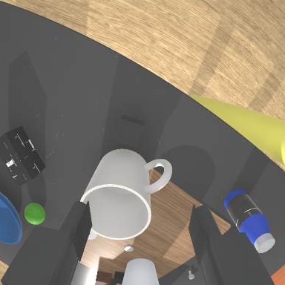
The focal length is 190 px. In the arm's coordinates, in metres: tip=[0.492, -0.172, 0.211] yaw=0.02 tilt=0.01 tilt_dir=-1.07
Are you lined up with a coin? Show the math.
Coin: pixel (129, 249)
Going straight down, the gripper lands at: (142, 138)
Gap right in the picture: about -0.020 m
Gap up in the picture: about -0.240 m
Picture right, in the arm's axes = (cos(yaw), sin(yaw)) = (cos(0.02), sin(0.02)) = (1.000, 0.020)
Picture up, in the arm's axes = (-sin(yaw), cos(yaw)) = (-0.020, 1.000)
Move = gap right * picture right + gap up * picture up = -0.020 * (1.000, 0.020) + (-0.240) * (-0.020, 1.000) = (-0.015, -0.240) m
Target = tip + move = (0.492, -0.172) + (-0.015, -0.240) = (0.477, -0.412) m
Length of the move = sqrt((-0.015)^2 + (-0.240)^2) = 0.240 m
Lined up (within 0.02 m)? 0.240 >= 0.02, so no
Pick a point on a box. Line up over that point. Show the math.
Box: pixel (19, 156)
Going straight down, the gripper lands at: (142, 138)
Gap right in the picture: about -0.186 m
Gap up in the picture: about -0.020 m
Picture right, in the arm's axes = (cos(yaw), sin(yaw)) = (cos(0.02), sin(0.02)) = (1.000, 0.020)
Picture up, in the arm's axes = (-sin(yaw), cos(yaw)) = (-0.020, 1.000)
Move = gap right * picture right + gap up * picture up = -0.186 * (1.000, 0.020) + (-0.020) * (-0.020, 1.000) = (-0.186, -0.024) m
Target = tip + move = (0.492, -0.172) + (-0.186, -0.024) = (0.306, -0.196) m
Length of the move = sqrt((-0.186)^2 + (-0.024)^2) = 0.188 m
Lined up before moving (within 0.02 m)? 0.188 >= 0.02, so no
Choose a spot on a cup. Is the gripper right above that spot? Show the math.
Cup: pixel (140, 273)
Going straight down, the gripper lands at: (142, 138)
Gap right in the picture: about 0.005 m
Gap up in the picture: about -0.269 m
Picture right, in the arm's axes = (cos(yaw), sin(yaw)) = (cos(0.02), sin(0.02)) = (1.000, 0.020)
Picture up, in the arm's axes = (-sin(yaw), cos(yaw)) = (-0.020, 1.000)
Move = gap right * picture right + gap up * picture up = 0.005 * (1.000, 0.020) + (-0.269) * (-0.020, 1.000) = (0.010, -0.269) m
Target = tip + move = (0.492, -0.172) + (0.010, -0.269) = (0.502, -0.441) m
Length of the move = sqrt(0.010^2 + (-0.269)^2) = 0.269 m
Lined up (within 0.02 m)? 0.269 >= 0.02, so no
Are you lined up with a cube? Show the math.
Cube: pixel (118, 277)
Going straight down, the gripper lands at: (142, 138)
Gap right in the picture: about -0.048 m
Gap up in the picture: about -0.338 m
Picture right, in the arm's axes = (cos(yaw), sin(yaw)) = (cos(0.02), sin(0.02)) = (1.000, 0.020)
Picture up, in the arm's axes = (-sin(yaw), cos(yaw)) = (-0.020, 1.000)
Move = gap right * picture right + gap up * picture up = -0.048 * (1.000, 0.020) + (-0.338) * (-0.020, 1.000) = (-0.041, -0.339) m
Target = tip + move = (0.492, -0.172) + (-0.041, -0.339) = (0.451, -0.511) m
Length of the move = sqrt((-0.041)^2 + (-0.339)^2) = 0.341 m
Lined up (within 0.02 m)? 0.341 >= 0.02, so no
